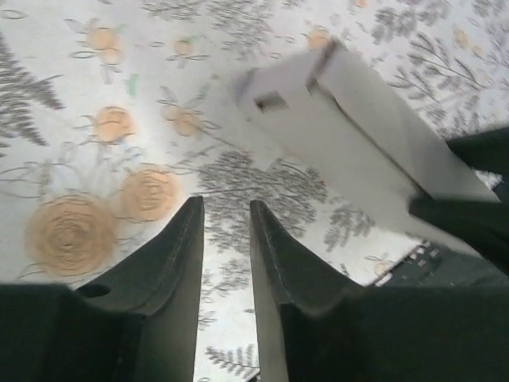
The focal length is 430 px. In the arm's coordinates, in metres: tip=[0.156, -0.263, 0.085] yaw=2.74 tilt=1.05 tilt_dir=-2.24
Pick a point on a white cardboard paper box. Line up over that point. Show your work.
White cardboard paper box: pixel (319, 100)
Where the gripper would land: (165, 207)
Offset right in the image ≈ 0.041 m
Offset up in the image ≈ 0.042 m
Image right, in the arm's axes = (cos(yaw), sin(yaw)) = (cos(2.74), sin(2.74)) = (-0.920, 0.391)
Image up, in the arm's axes = (-sin(yaw), cos(yaw)) = (-0.391, -0.920)
Move = offset right × image right + offset up × image up = 0.041 × (-0.920, 0.391) + 0.042 × (-0.391, -0.920) = (-0.054, -0.023) m
New position = tip + move = (0.156, -0.263) + (-0.054, -0.023) = (0.102, -0.286) m
Length of the move = √((-0.054)² + (-0.023)²) = 0.059 m
Lined up already (within 0.02 m)? 0.059 ≥ 0.02, so no
